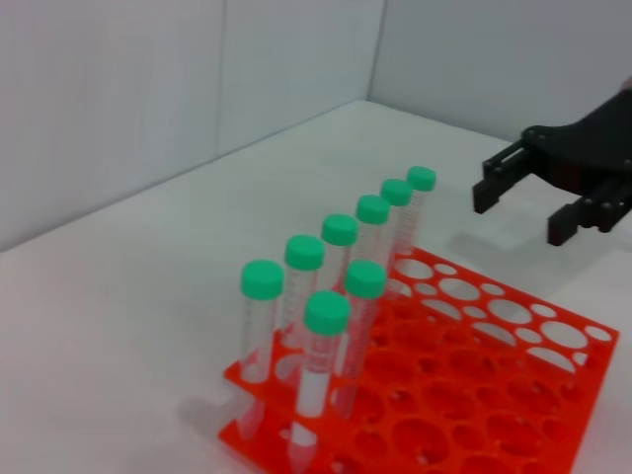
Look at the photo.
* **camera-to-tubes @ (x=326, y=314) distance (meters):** 0.268
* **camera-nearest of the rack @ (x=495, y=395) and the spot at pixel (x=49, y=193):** rack @ (x=495, y=395)
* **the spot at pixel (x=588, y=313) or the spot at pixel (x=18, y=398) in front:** spot at pixel (x=18, y=398)
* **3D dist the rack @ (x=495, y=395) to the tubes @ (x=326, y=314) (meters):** 0.148
